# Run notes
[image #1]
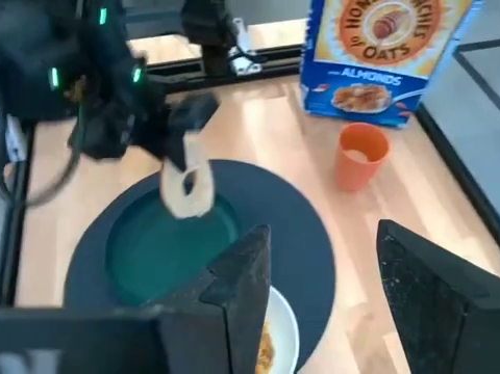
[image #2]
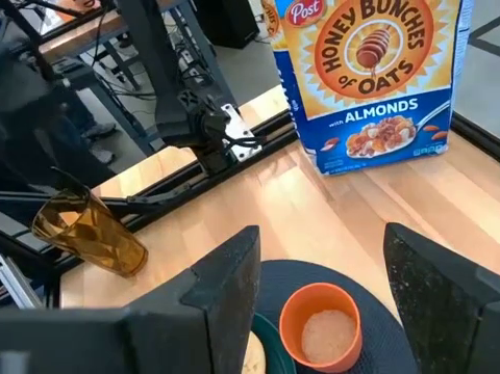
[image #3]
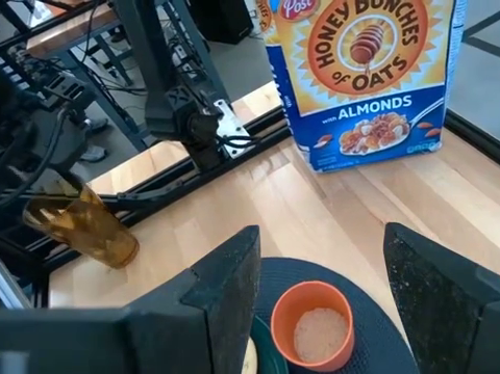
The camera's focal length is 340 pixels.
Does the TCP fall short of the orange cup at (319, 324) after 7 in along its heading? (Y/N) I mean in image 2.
Y
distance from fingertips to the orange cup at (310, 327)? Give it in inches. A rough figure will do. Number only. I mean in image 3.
13
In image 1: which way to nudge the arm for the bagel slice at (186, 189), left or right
left
